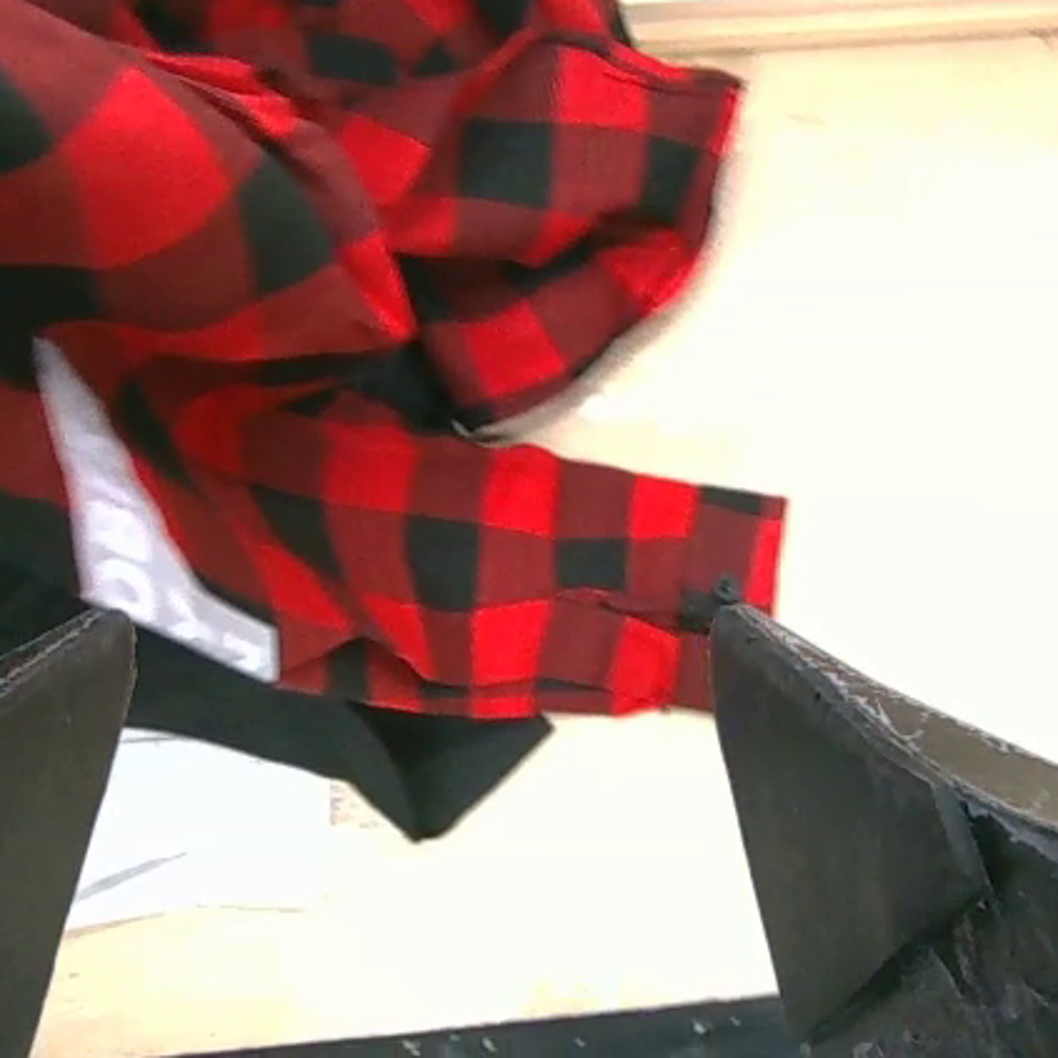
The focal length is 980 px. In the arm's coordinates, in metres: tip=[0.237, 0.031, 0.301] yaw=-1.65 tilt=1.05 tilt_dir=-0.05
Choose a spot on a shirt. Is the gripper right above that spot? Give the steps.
Shirt: at (286, 138)
Spot straight below the gripper: (481, 665)
Offset right in the image ≈ -0.042 m
Offset up in the image ≈ 0.127 m
Image right, in the arm's axes = (cos(yaw), sin(yaw)) = (cos(-1.65), sin(-1.65)) = (-0.079, -0.997)
Image up, in the arm's axes = (-sin(yaw), cos(yaw)) = (0.997, -0.079)
Move = offset right · image right + offset up · image up = -0.042 · (-0.079, -0.997) + 0.127 · (0.997, -0.079) = (0.130, 0.032) m
Goal = tip + move = (0.237, 0.031) + (0.130, 0.032) = (0.367, 0.063) m
Distance to move = √(0.130² + 0.032²) = 0.134 m
Lined up (within 0.02 m)? 0.134 ≥ 0.02, so no
